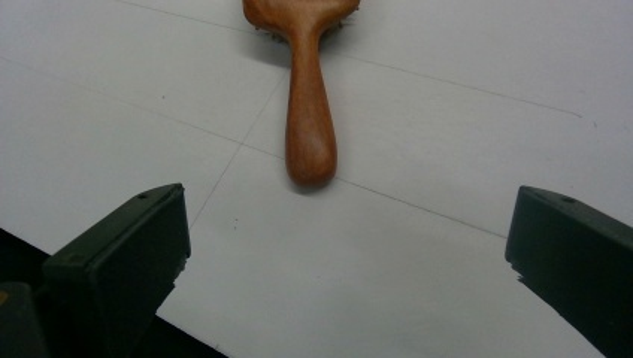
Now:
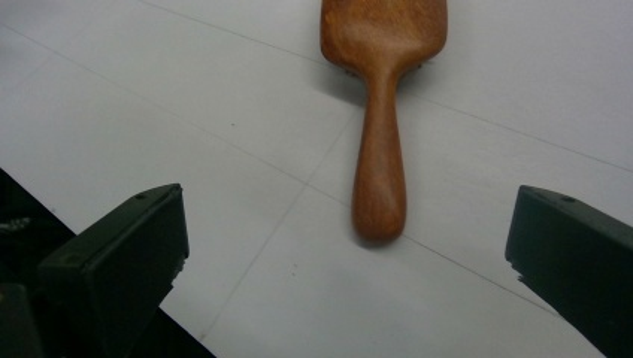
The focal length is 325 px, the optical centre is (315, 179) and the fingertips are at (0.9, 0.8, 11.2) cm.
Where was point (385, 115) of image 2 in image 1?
[309, 68]
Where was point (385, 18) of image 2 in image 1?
out of view
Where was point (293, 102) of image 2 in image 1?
[222, 70]
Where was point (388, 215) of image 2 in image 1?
[319, 156]
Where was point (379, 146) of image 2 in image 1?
[306, 97]
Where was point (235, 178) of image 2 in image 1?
[169, 146]
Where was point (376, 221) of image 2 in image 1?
[308, 164]
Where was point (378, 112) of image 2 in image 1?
[302, 66]
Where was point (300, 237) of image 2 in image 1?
[239, 193]
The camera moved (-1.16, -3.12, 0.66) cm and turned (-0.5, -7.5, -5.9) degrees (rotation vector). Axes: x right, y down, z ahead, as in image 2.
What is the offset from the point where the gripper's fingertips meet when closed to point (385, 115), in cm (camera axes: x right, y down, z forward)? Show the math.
In image 1: (309, 68)
Lens distortion: small
Without the rotation = (309, 68) rotated by (0.5, 7.5, 5.9) degrees = (363, 66)
Disparity in y = 66 − 115 = -49 px
Pixels from centre = 66 − 179 = -113 px
Depth = (focal length × move down − pixels from centre × move ahead) ÷ disparity = (325 × (-3.12) − (-113) × 0.66) ÷ (-49) = (-1014 − (-74.58)) ÷ (-49) = -939.42 ÷ (-49) = 19.2 cm
Right of the camera = (x − centre x) × depth ÷ focal length = (385 − 315) × 19.2 ÷ 325 = 4.1 cm
Down from the camera = (y − centre y) × depth ÷ focal length = (115 − 179) × 19.2 ÷ 325 = -3.8 cm
From the fingertips = (right, down, depth) − fingertips = (4.1, -3.8, 19.2) − (0.9, 0.8, 11.2) = (3.2, -4.6, 8.0) cm
Is that point where the fingertips would close? no
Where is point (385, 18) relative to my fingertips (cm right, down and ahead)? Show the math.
In image 1: out of view, so can't triangulate
Depth ≈ 20.4 cm
Right of the camera = (x − centre x) × depth ÷ focal length = (385 − 315) × 20.4 ÷ 325 = 4.4 cm
Down from the camera = (y − centre y) × depth ÷ focal length = (18 − 179) × 20.4 ÷ 325 = -10.1 cm
From the fingertips = (right, down, depth) − fingertips = (4.4, -10.1, 20.4) − (0.9, 0.8, 11.2) = (3.5, -10.9, 9.2) cm
Is that point where the fingertips would close? no
